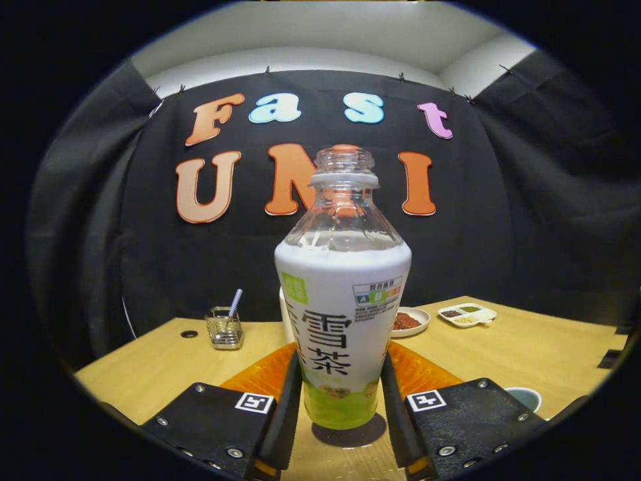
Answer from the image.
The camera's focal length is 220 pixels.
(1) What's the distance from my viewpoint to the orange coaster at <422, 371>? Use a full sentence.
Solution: The camera depth at the orange coaster at <422, 371> is 0.09 meters.
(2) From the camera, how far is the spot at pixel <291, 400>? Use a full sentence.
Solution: The z-distance from the camera to the spot at pixel <291, 400> is 0.08 meters.
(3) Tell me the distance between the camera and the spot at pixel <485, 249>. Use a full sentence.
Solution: By my estimate, the spot at pixel <485, 249> is 0.83 meters from the camera.
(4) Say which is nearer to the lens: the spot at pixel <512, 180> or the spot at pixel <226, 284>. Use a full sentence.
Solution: Out of the spot at pixel <512, 180> and the spot at pixel <226, 284>, closest to the camera is the spot at pixel <226, 284>.
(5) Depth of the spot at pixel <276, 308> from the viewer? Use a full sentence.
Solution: From where the picture was taken, the spot at pixel <276, 308> is about 0.72 meters away.
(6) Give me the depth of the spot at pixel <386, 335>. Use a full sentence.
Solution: The spot at pixel <386, 335> lies at roughly 0.09 meters from the camera.
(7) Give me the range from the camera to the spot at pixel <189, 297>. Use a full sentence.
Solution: The spot at pixel <189, 297> has a depth from the camera of 0.70 meters.
